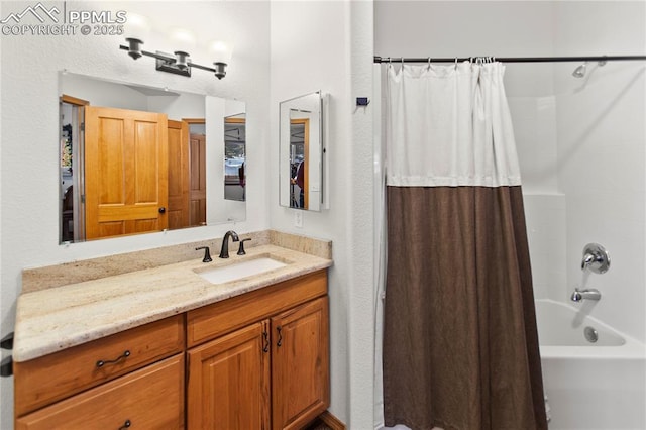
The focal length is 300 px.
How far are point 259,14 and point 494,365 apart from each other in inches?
100

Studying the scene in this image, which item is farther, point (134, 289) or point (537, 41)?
point (537, 41)

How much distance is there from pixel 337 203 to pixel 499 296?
3.22 ft

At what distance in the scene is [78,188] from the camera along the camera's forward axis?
135 centimetres

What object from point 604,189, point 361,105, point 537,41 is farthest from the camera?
point 537,41

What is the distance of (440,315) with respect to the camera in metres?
1.61

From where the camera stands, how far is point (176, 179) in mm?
1667

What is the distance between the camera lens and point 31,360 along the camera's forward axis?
83 cm

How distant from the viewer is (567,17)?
6.66 feet

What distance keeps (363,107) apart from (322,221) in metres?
0.67

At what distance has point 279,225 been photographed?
6.75ft

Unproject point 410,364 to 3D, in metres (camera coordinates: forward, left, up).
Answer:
(1.62, -0.47, -0.81)

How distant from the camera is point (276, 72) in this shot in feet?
6.66

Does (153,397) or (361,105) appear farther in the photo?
(361,105)

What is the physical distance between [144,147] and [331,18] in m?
1.22

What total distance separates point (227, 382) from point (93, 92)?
145 cm

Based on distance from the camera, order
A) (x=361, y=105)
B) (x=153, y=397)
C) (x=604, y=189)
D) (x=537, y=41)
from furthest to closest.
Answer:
(x=537, y=41), (x=604, y=189), (x=361, y=105), (x=153, y=397)

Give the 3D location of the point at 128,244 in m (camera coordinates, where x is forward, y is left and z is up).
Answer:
(1.51, 0.98, -0.15)

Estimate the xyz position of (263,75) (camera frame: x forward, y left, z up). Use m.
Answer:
(2.04, 0.40, 0.95)

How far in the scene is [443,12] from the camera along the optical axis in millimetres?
2113

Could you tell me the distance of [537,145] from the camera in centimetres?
218

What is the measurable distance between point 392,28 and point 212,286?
80.5 inches
